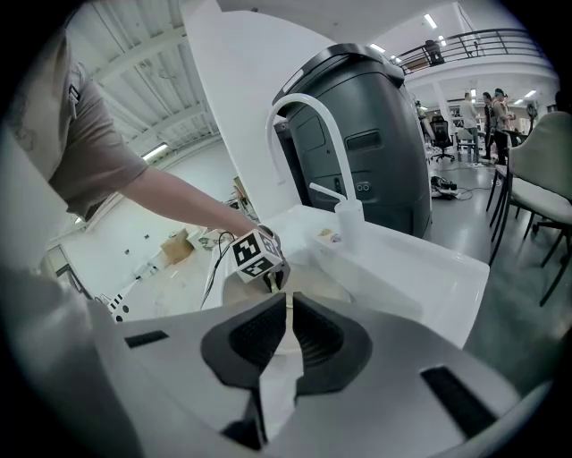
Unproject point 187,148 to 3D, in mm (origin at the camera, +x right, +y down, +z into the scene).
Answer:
(-2692, -2102, 2801)

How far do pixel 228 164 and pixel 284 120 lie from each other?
3.38 metres

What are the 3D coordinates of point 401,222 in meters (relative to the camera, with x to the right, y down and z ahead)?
(0.408, -0.020, 0.402)

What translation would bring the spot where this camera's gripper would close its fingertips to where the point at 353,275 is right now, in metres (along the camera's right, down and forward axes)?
(0.152, 0.052, 0.168)

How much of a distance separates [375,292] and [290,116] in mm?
749

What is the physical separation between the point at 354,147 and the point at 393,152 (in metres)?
0.13

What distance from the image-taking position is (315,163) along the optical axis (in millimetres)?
580

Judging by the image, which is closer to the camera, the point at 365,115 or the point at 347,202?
the point at 347,202

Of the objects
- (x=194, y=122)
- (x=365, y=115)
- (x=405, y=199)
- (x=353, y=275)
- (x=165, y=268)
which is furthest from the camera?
(x=165, y=268)

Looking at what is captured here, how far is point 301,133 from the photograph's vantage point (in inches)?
21.49

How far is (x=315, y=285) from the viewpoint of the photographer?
0.39m

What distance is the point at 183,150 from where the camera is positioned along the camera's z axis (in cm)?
277.6

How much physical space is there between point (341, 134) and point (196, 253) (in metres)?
3.81

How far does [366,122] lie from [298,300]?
1.644 feet

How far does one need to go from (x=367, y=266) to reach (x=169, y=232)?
15.682ft

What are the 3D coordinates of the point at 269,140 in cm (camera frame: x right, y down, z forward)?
(-4.7, -21.9, 30.4)

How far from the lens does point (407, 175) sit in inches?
12.75

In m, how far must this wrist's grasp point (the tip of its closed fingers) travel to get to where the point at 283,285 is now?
0.27

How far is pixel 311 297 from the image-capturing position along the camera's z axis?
0.09 metres

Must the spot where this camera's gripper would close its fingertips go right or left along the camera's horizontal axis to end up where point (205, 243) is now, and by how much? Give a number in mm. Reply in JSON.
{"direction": "left", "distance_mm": 577}

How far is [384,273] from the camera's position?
20.6 cm

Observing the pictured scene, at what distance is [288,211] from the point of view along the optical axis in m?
0.69

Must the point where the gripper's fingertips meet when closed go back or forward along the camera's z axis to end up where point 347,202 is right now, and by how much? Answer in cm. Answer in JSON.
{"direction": "forward", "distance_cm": 14.0}

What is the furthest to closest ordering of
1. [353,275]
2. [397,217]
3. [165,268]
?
1. [165,268]
2. [397,217]
3. [353,275]

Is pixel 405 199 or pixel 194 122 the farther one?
pixel 194 122

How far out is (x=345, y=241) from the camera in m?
0.28
